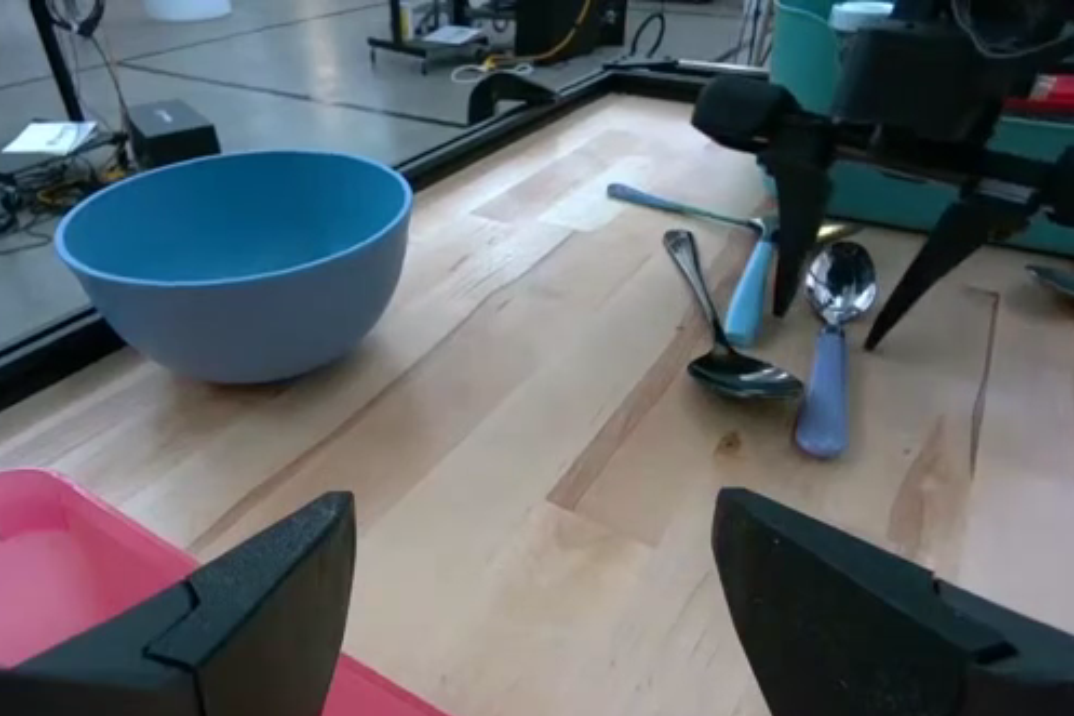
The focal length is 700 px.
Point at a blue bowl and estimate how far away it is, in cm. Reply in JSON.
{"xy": [245, 258], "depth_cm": 37.3}
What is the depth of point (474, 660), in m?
0.207
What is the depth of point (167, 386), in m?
0.323
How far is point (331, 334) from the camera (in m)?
0.289
